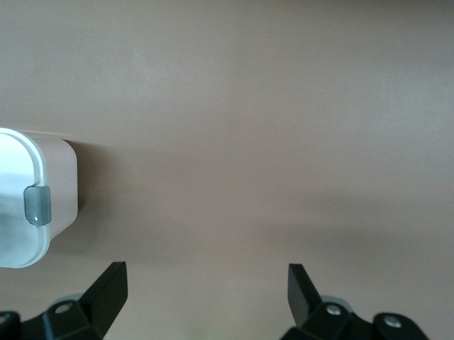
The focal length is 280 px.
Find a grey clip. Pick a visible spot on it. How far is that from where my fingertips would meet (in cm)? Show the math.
Where the fingertips would meet: at (210, 270), depth ≈ 16.4 cm
Grey clip: at (37, 205), depth ≈ 43.3 cm
Ahead = object depth - fingertip depth = 43.3 - 16.4 = 26.9 cm
Right of the fingertips ≈ -29.4 cm
Down from the fingertips ≈ -0.4 cm
Total distance = √(ahead² + right² + down²) = √(26.9² + (-29.4)² + (-0.4)²) = 39.9 cm
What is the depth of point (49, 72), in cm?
54.9
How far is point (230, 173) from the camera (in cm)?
56.6
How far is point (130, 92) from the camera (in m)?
0.548
